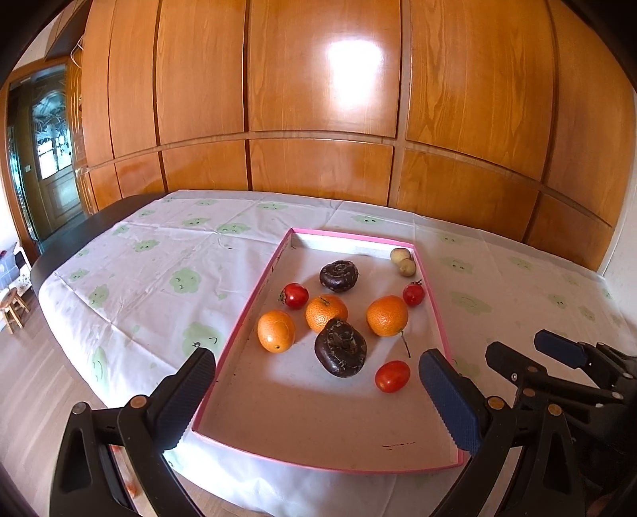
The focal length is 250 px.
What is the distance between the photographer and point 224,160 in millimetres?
602

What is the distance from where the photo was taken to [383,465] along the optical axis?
0.133 m

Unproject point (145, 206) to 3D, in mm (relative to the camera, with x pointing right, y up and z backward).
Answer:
(-511, 211, -580)

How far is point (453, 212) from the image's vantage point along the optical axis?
1.649ft

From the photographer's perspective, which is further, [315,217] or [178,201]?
[178,201]

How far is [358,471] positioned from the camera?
0.363 feet

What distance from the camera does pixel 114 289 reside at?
0.281 m

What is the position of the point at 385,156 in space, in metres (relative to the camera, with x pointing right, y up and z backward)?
(0.153, 0.270, -0.485)

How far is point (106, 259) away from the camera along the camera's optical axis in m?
0.353

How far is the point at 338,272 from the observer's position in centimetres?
27.7

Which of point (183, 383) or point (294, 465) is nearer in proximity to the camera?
point (183, 383)

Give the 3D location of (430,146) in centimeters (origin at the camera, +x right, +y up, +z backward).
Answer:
(25.0, 28.6, -44.0)

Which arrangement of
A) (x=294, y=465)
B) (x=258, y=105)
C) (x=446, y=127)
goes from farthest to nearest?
(x=258, y=105) → (x=446, y=127) → (x=294, y=465)

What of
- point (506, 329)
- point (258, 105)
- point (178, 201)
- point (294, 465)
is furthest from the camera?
point (178, 201)

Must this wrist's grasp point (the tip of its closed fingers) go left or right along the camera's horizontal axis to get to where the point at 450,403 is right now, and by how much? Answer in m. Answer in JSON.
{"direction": "right", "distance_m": 0.050}

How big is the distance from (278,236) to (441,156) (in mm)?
394

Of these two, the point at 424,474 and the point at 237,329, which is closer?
the point at 424,474

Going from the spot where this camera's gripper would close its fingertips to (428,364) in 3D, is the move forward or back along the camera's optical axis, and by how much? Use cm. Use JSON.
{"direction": "back", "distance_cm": 3.3}

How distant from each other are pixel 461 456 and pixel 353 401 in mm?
103

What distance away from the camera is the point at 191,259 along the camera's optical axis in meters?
0.344

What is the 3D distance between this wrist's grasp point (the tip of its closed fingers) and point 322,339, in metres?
0.060

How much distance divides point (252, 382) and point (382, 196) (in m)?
0.499

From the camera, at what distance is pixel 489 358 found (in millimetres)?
128

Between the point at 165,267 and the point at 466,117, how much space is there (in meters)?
0.643

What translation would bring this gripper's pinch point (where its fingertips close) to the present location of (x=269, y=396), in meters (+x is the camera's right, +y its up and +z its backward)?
(-0.038, -0.062, -0.048)

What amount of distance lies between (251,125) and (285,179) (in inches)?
6.94

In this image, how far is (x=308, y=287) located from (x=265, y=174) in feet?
1.425
